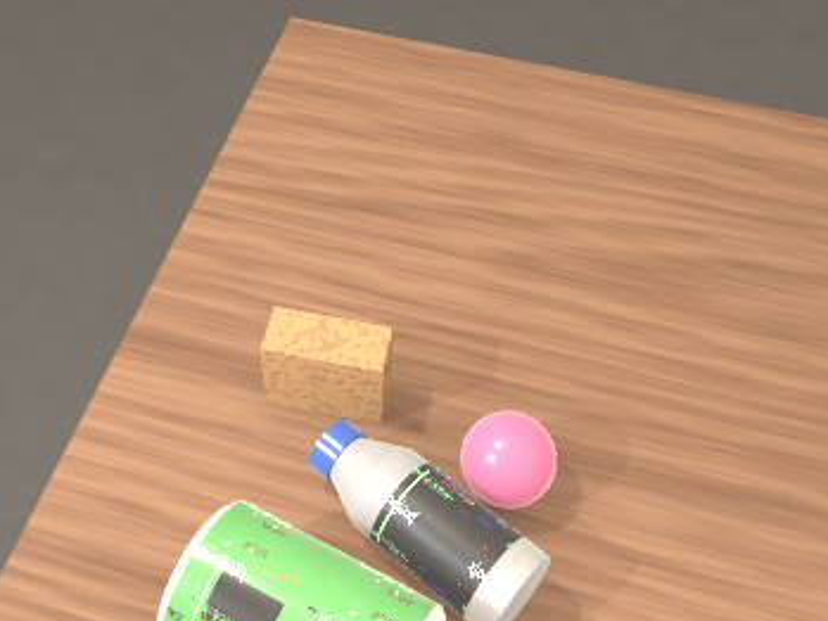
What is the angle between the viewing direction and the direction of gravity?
36 deg
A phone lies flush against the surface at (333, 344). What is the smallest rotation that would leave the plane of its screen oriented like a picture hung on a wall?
90 deg
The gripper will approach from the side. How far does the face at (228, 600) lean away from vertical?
66 deg
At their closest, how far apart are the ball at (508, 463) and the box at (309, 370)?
4.8 centimeters
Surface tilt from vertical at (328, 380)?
0 deg
